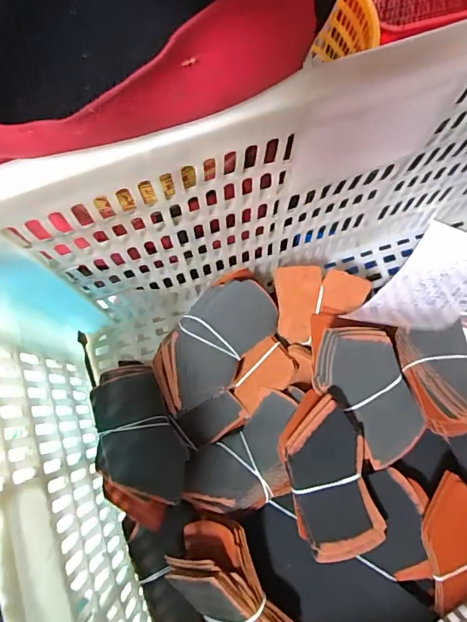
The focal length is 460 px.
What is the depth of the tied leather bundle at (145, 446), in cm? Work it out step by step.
Endpoints: (109, 370), (159, 526)
True size ≈ 16.1 cm
Size in the image = √((159 - 109)² + (526 - 370)²) = 164 px
Distance = focal length × true size / size in the image = 460 × 16.1 / 164 = 45.2 cm
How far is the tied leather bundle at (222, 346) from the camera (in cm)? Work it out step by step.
Endpoints: (264, 289), (165, 402)
True size ≈ 15.4 cm
Size in the image = √((264 - 165)² + (402 - 289)²) = 150 px
Distance = focal length × true size / size in the image = 460 × 15.4 / 150 = 47.2 cm
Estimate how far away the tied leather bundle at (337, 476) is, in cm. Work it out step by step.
Endpoints: (306, 393), (350, 559)
True size ≈ 16.0 cm
Size in the image = √((350 - 306)² + (559 - 393)²) = 172 px
Distance = focal length × true size / size in the image = 460 × 16.0 / 172 = 42.8 cm
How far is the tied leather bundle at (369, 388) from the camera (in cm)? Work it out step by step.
Endpoints: (326, 329), (413, 447)
True size ≈ 14.4 cm
Size in the image = √((413 - 326)² + (447 - 329)²) = 147 px
Distance = focal length × true size / size in the image = 460 × 14.4 / 147 = 45.1 cm
